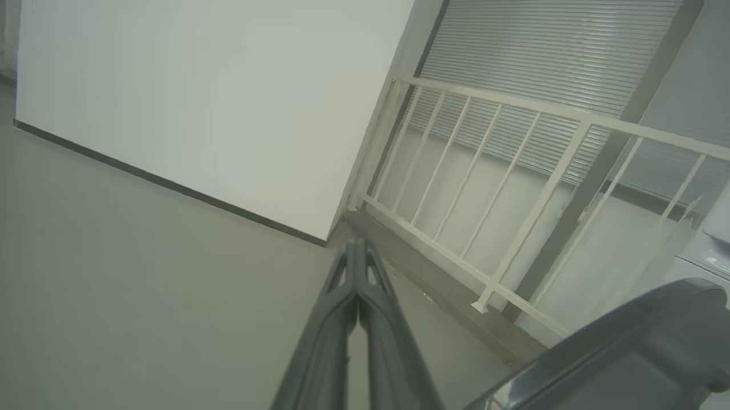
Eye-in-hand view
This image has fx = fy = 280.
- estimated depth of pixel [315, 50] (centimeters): 116.0
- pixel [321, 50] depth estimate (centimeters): 116.0
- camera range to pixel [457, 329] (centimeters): 109.1
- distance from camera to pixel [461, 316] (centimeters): 113.7
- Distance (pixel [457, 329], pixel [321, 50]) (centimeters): 126.0
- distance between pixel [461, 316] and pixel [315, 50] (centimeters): 125.8
